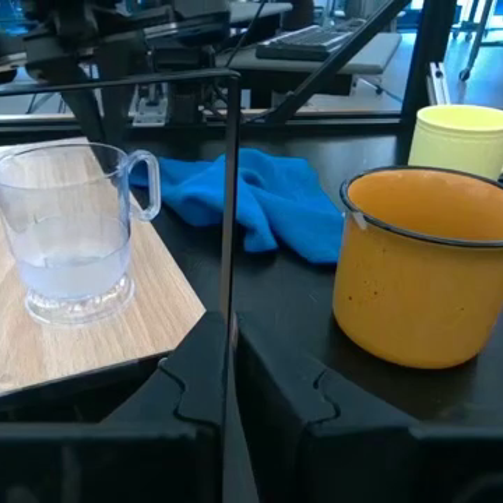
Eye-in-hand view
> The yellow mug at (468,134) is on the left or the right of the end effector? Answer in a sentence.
Relative to the end effector, the yellow mug at (468,134) falls on the right.
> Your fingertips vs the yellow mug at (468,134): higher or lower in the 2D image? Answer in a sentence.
The fingertips are lower in the 2D image.
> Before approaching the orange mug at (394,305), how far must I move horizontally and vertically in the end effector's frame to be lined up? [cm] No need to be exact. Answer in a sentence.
To line the gripper up with the orange mug at (394,305) in its own frame, it should move 11 cm to the right and 6 cm down.
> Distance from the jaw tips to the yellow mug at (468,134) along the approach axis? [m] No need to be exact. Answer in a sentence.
The approach-axis offset between the TCP and the yellow mug at (468,134) is 0.33 m.
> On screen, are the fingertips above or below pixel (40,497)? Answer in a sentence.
In the picture, the fingertips are above pixel (40,497).
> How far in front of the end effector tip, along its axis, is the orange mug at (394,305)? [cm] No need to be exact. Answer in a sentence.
The forward distance from the fingertips along the tool axis to the orange mug at (394,305) is 15 cm.
